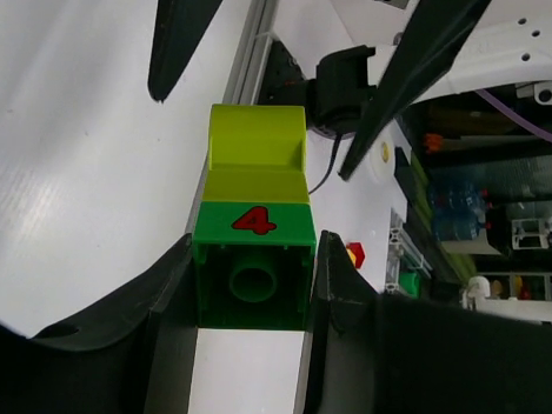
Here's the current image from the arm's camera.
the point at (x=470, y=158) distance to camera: 3.790 m
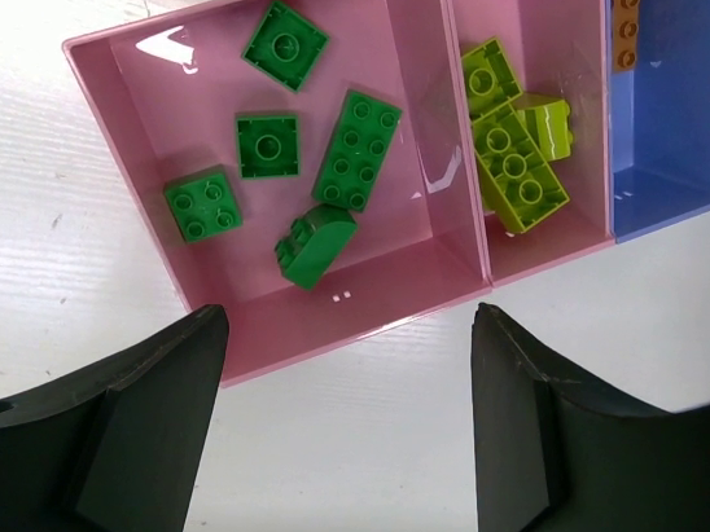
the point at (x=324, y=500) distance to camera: 0.407 m
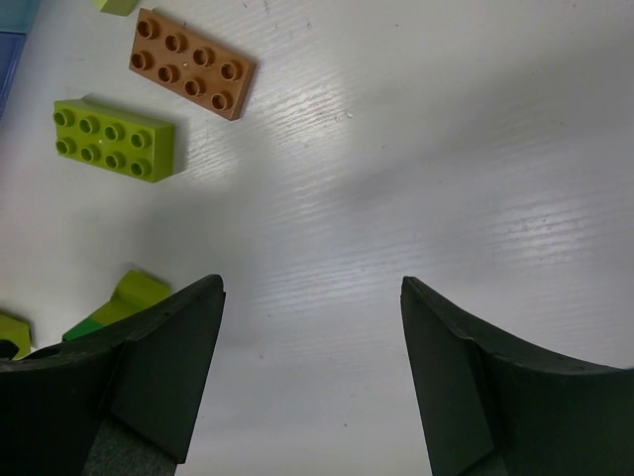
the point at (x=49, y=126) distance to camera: 0.243 m
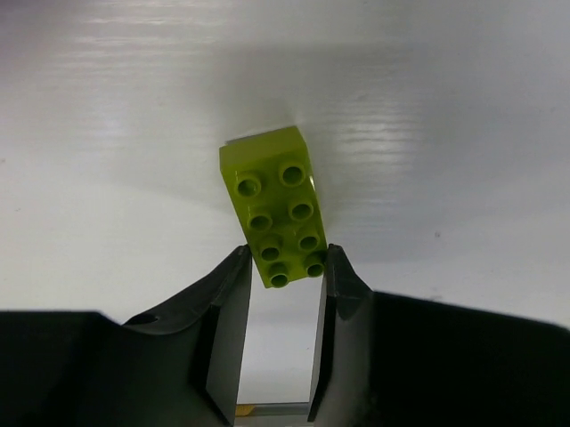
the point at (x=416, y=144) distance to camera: 0.143 m
